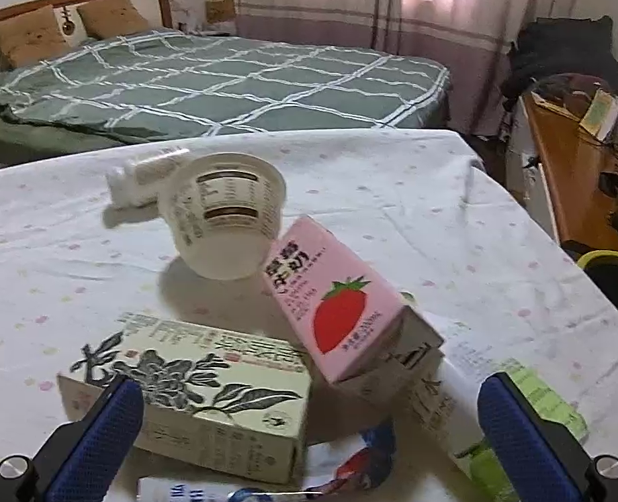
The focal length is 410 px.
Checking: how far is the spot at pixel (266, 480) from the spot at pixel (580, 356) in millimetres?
239
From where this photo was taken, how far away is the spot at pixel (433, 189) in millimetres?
424
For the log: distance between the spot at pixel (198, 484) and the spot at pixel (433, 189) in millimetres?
365
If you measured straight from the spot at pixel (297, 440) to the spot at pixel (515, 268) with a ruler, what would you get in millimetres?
263
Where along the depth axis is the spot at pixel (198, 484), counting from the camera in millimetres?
155
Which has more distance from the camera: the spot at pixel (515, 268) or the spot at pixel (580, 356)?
spot at pixel (515, 268)
